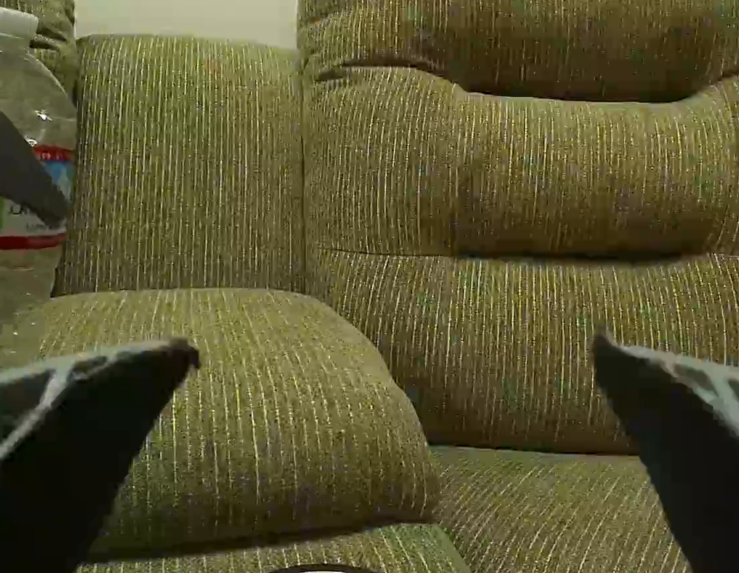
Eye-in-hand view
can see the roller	no
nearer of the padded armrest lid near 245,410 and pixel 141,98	the padded armrest lid near 245,410
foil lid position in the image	no foil lid in view
